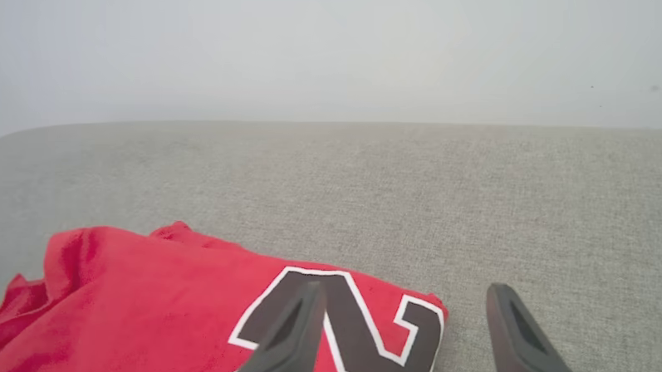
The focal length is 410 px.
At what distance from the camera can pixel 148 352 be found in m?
0.169

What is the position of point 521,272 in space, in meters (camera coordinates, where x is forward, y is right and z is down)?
(0.203, 0.101, 0.046)

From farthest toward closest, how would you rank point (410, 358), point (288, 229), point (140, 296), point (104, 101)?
point (104, 101)
point (288, 229)
point (140, 296)
point (410, 358)

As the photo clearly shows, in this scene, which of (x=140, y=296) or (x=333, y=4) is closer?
(x=140, y=296)

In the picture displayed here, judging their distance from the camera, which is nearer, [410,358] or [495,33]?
[410,358]

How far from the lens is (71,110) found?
839 mm

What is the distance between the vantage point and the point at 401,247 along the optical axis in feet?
0.784

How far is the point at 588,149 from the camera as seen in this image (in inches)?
11.09

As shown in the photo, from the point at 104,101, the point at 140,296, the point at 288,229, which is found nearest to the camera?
the point at 140,296

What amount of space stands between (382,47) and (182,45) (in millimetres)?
305

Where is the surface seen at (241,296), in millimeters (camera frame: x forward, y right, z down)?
(177, -37, 47)

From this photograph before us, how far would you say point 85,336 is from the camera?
0.183 meters

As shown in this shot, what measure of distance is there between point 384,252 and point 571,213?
0.116m

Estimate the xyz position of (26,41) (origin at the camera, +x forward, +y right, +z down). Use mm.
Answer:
(768, -496, -236)

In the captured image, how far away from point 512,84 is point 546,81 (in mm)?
40

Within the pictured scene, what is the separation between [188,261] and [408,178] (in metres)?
0.159

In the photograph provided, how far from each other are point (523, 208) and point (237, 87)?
0.521 m

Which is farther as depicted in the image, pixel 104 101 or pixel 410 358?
pixel 104 101

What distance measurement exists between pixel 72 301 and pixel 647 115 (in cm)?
56.0

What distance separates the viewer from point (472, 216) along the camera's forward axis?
9.68 inches

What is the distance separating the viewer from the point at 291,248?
0.261 m

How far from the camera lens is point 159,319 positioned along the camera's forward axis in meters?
0.178

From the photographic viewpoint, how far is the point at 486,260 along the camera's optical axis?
0.215 m
